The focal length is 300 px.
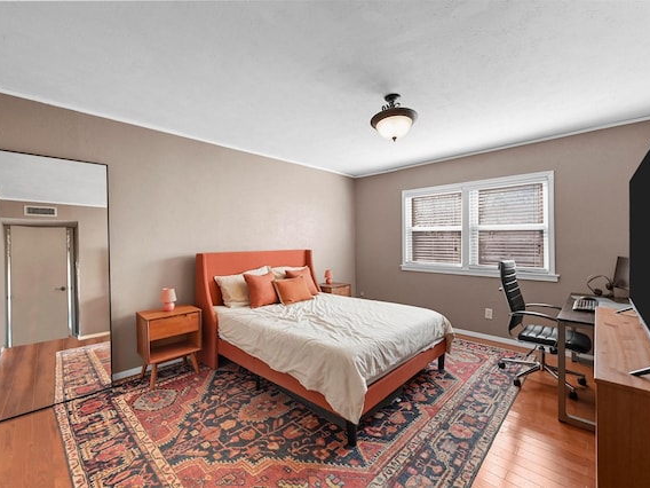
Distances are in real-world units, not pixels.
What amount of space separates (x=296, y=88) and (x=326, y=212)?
282 cm

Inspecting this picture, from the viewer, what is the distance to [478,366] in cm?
318

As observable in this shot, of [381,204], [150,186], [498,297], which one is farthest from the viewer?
[381,204]

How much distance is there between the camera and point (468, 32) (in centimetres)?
176

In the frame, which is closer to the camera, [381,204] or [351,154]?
[351,154]

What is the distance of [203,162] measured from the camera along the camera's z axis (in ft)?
11.7

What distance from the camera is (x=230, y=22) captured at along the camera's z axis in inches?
64.9

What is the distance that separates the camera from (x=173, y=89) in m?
2.40

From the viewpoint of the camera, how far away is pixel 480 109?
9.15ft

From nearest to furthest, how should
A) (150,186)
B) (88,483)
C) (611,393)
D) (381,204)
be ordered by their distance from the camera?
1. (611,393)
2. (88,483)
3. (150,186)
4. (381,204)

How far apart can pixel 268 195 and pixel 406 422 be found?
320 cm

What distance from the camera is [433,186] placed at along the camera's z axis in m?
4.55

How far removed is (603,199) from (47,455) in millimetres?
5293

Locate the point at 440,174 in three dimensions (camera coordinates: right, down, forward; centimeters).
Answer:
(173, -105, 448)

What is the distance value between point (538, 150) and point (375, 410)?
3521mm

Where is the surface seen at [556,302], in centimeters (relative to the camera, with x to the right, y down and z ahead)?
(275, 70, 354)

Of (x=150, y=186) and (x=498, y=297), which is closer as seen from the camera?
(x=150, y=186)

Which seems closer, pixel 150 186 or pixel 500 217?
pixel 150 186

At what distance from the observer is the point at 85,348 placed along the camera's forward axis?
2.79 metres

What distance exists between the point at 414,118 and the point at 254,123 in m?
1.63

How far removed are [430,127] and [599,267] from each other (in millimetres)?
2389

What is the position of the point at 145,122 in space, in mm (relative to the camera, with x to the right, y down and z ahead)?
(-1845, -1256, 3050)

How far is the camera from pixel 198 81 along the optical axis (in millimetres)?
2290
